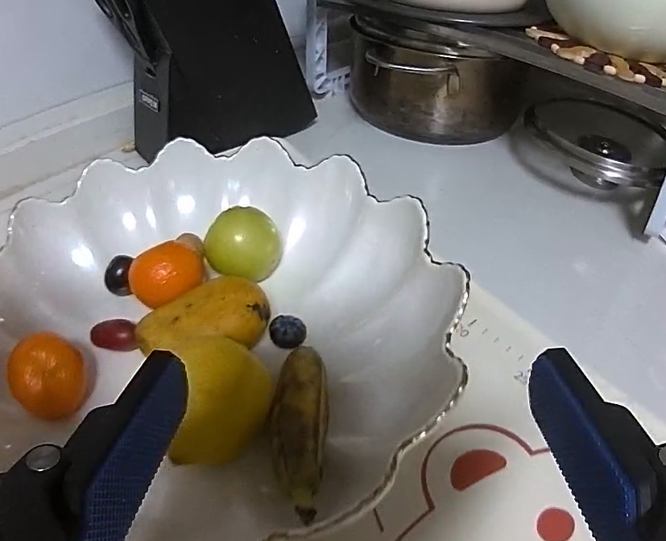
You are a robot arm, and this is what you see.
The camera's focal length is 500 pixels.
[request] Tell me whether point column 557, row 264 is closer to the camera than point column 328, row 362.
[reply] no
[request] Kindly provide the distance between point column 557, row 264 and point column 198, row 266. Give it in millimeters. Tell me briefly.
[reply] 258 mm or so.
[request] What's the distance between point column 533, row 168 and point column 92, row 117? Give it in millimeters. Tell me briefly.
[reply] I'd say 441 mm.
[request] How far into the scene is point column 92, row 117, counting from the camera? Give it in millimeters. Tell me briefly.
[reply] I'd estimate 435 mm.
